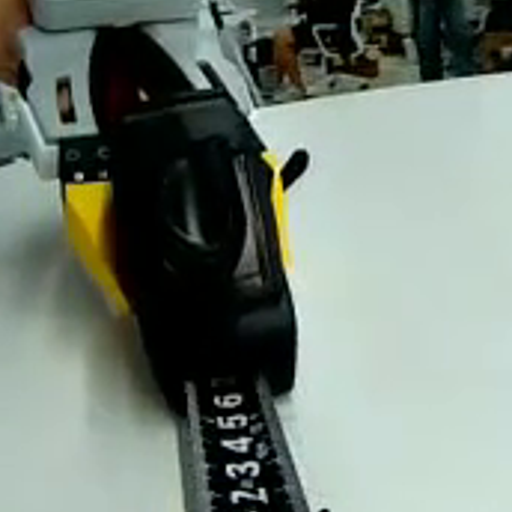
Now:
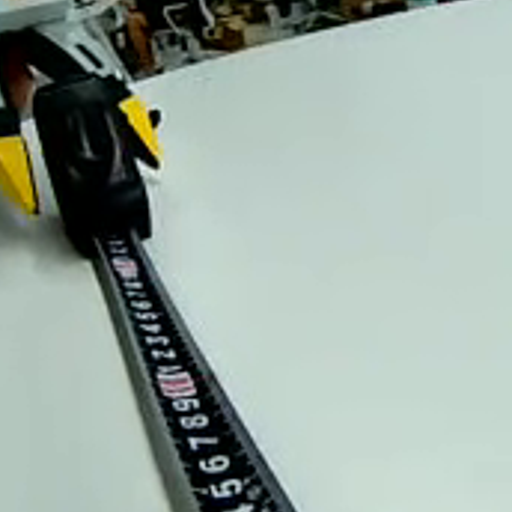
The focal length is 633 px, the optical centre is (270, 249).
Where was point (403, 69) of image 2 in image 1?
out of view
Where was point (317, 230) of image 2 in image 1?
out of view
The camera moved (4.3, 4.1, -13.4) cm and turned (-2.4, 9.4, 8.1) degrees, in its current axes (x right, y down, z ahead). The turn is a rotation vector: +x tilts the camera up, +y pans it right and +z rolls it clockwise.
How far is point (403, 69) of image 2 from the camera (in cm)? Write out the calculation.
Same point in image 1: out of view, so can't triangulate
Depth ~ 53.6 cm
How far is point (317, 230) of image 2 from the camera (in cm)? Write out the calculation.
Same point in image 1: out of view, so can't triangulate
Depth ~ 28.7 cm
